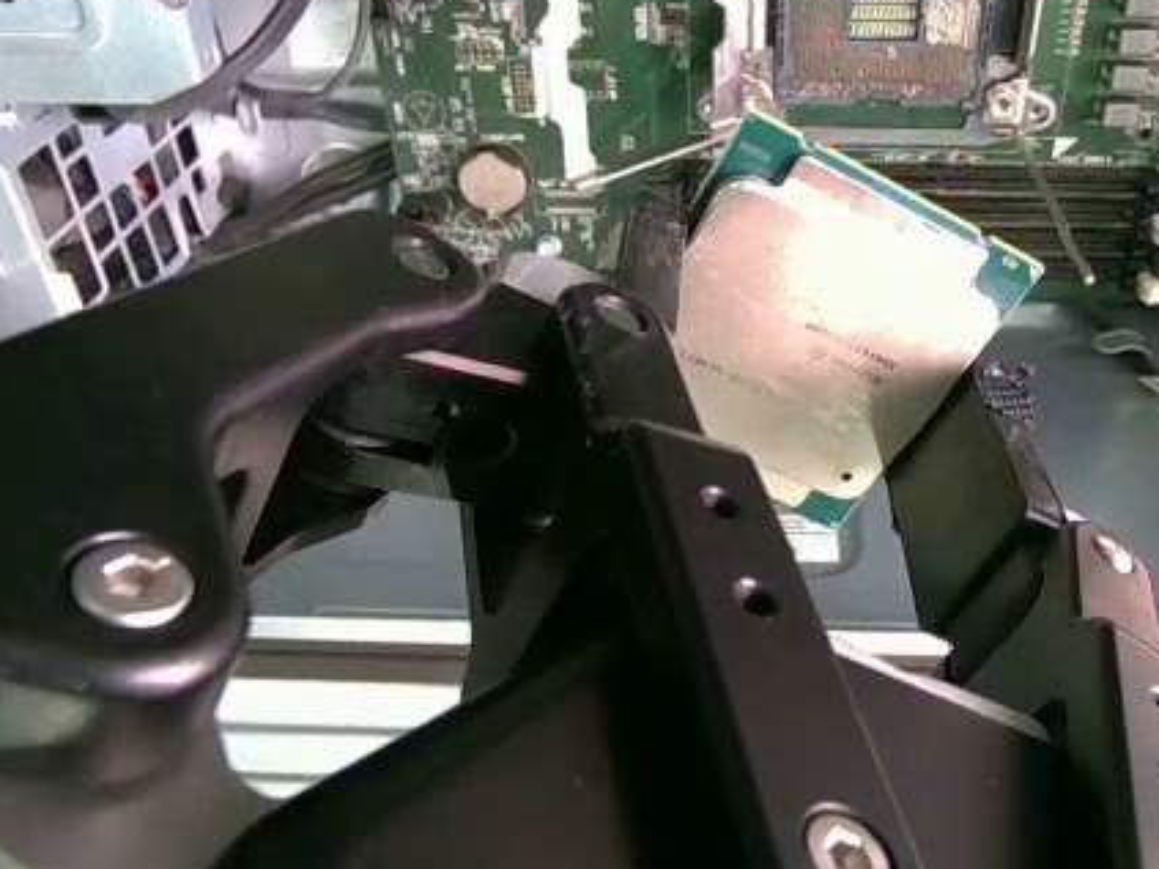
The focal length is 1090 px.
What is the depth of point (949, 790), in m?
0.081
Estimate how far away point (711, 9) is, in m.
0.298
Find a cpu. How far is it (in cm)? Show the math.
Position in the image: (831, 333)
Opposite edges: (682, 252), (942, 401)
Apparent span = √((942 - 682)² + (401 - 252)²) = 300 px
Physical span ≈ 4.2 cm
Depth = focal length · physical span / apparent span = 1090 · 4.2 / 300 = 15.3 cm
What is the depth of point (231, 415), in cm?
7.8
